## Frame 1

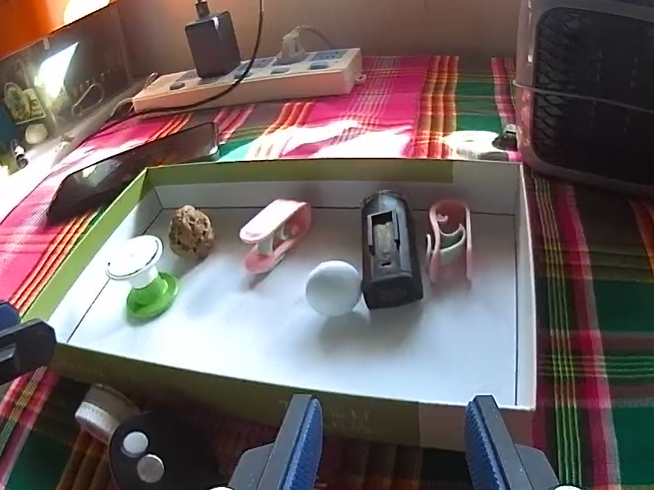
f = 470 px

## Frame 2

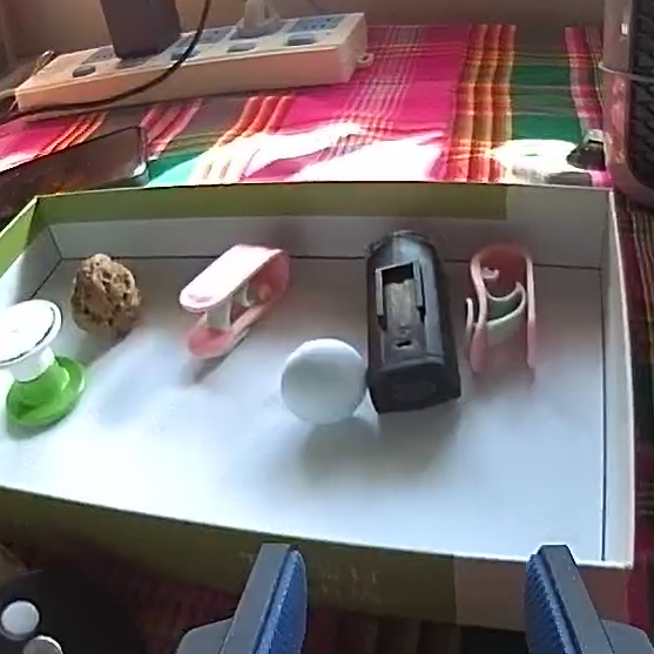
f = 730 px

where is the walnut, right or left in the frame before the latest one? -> left
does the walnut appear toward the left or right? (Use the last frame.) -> left
